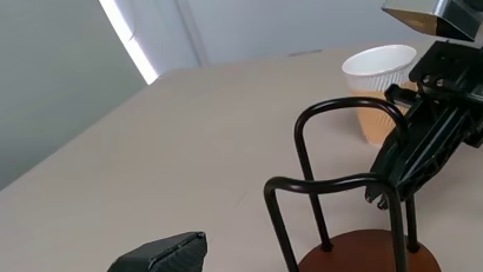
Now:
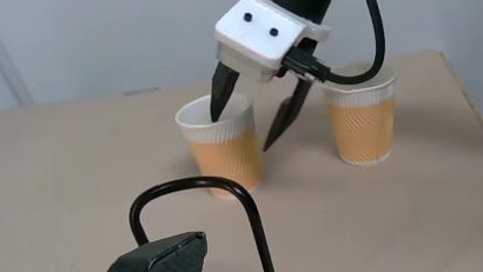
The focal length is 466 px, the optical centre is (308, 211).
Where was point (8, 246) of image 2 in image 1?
[188, 170]
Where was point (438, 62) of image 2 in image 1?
out of view
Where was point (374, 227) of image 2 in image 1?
out of view
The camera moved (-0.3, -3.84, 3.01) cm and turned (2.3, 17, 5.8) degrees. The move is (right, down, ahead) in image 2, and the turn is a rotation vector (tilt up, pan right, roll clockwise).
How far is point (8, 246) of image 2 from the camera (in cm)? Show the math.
In image 1: (188, 170)
Lens distortion: small
With the camera's turn undone = (188, 170) rotated by (-2.3, -17, -5.8) degrees = (21, 206)
Parallax in y = 206 - 246 = -40 px
Pixels from centre = 206 - 211 = -5 px
Depth = (focal length * move down - pixels from centre * move ahead) / parallax = (466 * (-3.84) - (-5) * 3.01) / (-40) = (-1789.44 - (-15.05)) / (-40) = -1774.39 / (-40) = 44.4 cm
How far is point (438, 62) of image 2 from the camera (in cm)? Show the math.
In image 1: out of view, so can't triangulate
Depth by eye: about 61.0 cm
